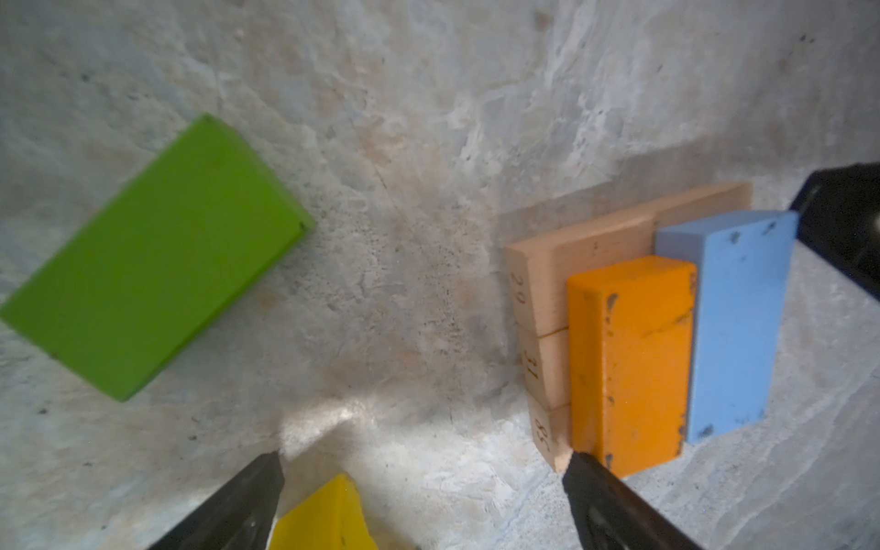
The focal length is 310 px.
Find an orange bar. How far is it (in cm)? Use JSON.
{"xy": [630, 300], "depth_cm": 7.9}
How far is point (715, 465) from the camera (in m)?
0.14
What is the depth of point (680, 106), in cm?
9.7
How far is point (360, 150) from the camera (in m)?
0.08
